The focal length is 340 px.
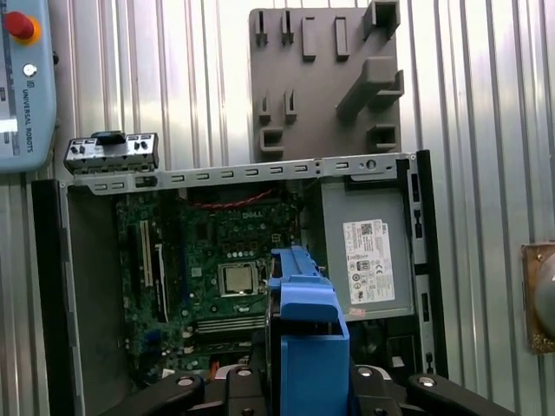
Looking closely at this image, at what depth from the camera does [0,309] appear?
1.519 ft

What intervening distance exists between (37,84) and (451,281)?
2.015ft

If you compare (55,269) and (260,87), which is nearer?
(55,269)

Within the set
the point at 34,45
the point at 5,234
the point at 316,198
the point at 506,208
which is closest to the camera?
the point at 316,198

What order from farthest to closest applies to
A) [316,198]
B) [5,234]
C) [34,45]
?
[5,234] → [34,45] → [316,198]

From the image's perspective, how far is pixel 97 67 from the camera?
0.472 m

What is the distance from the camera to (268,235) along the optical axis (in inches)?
18.11

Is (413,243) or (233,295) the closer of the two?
(413,243)

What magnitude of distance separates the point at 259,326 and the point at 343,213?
218 mm

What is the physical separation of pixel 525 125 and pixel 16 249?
2.443ft

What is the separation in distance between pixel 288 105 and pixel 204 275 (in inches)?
9.89

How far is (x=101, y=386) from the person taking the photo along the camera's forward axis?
35.6cm

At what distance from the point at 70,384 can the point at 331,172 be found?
297 millimetres

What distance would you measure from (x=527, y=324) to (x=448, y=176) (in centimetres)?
24.4

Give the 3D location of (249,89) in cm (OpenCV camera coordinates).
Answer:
(-4.0, -17.2, 48.1)

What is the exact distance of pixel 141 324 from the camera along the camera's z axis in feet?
1.480

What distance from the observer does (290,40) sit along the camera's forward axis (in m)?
0.468

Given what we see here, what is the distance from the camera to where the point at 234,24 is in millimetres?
481

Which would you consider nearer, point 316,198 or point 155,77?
point 316,198

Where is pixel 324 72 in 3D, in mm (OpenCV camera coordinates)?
(65, -194, 474)

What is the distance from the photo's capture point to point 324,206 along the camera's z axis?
324 mm

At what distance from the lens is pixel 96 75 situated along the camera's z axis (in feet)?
1.549

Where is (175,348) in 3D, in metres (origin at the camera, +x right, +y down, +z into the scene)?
(-0.134, 0.180, 0.448)
